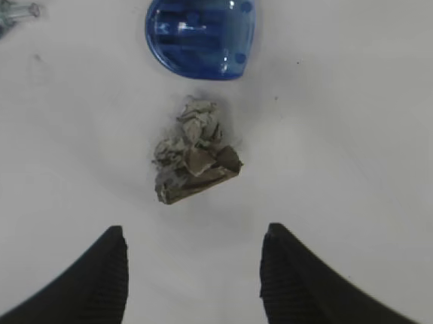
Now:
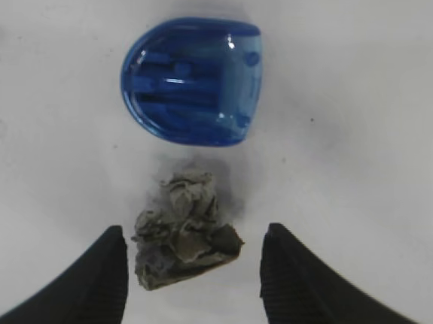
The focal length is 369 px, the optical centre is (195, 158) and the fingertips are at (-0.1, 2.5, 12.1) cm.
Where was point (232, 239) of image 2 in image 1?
[233, 157]
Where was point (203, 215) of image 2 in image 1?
[210, 138]
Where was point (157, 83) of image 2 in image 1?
[173, 28]
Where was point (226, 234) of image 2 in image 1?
[228, 153]
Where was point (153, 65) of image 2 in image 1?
[170, 13]
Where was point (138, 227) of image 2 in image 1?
[157, 153]
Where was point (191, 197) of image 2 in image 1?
[200, 123]
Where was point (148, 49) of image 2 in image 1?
[166, 1]
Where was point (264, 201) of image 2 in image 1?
[260, 135]
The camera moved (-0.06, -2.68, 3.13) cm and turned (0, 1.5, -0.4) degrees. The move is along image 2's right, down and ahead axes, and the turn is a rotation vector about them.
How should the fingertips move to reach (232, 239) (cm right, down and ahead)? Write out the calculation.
Match in image 1: (233, 157)
Lens distortion: small
With the camera's turn undone = (233, 157) rotated by (0, -1.5, 0.4) degrees = (223, 157)
Shift in y = 157 − 239 = -82 px
Pixels from centre = 157 − 158 = -1 px
Depth = (focal length × move down − pixels from centre × move ahead) / shift = (369 × (-2.68) − (-1) × 3.13) / (-82) = (-988.92 − (-3.13)) / (-82) = -985.79 / (-82) = 12.0 cm
Right of the camera = (x − centre x) × depth / focal length = (232 − 195) × 12.0 / 369 = 1.2 cm
Down from the camera = (y − centre y) × depth / focal length = (239 − 158) × 12.0 / 369 = 2.6 cm
Offset = (right, down, depth) − fingertips = (1.2, 2.6, 12.0) − (-0.1, 2.5, 12.1) = (1.3, 0.1, -0.1) cm
Is that point where the fingertips would close? yes
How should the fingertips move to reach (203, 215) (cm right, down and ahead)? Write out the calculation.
Match in image 1: (210, 138)
Lens distortion: small
With the camera's turn undone = (210, 138) rotated by (0, -1.5, 0.4) degrees = (200, 138)
Shift in y = 138 − 215 = -77 px
Pixels from centre = 138 − 158 = -20 px
Depth = (focal length × move down − pixels from centre × move ahead) / shift = (369 × (-2.68) − (-20) × 3.13) / (-77) = (-988.92 − (-62.6)) / (-77) = -926.32 / (-77) = 12.0 cm
Right of the camera = (x − centre x) × depth / focal length = (203 − 195) × 12.0 / 369 = 0.3 cm
Down from the camera = (y − centre y) × depth / focal length = (215 − 158) × 12.0 / 369 = 1.9 cm
Offset = (right, down, depth) − fingertips = (0.3, 1.9, 12.0) − (-0.1, 2.5, 12.1) = (0.4, -0.6, -0.1) cm
Is that point where the fingertips would close? yes
